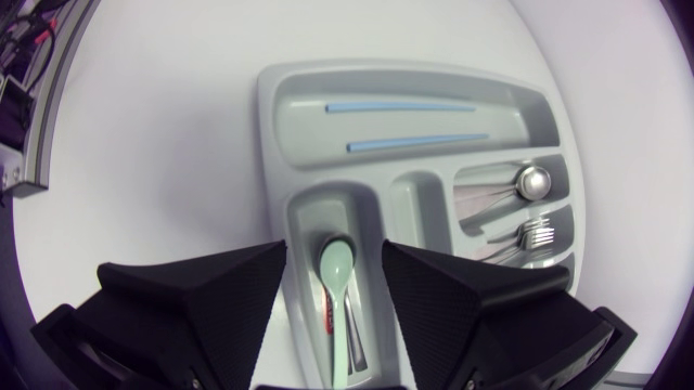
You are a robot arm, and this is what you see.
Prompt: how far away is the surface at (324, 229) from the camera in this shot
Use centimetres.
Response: It's 17.9cm away.

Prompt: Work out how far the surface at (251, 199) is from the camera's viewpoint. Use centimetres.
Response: Close to 17.2cm.

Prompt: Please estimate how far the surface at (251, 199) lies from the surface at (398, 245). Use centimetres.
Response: About 11.5cm apart.

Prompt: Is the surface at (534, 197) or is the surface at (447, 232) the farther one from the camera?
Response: Looks like the surface at (534, 197).

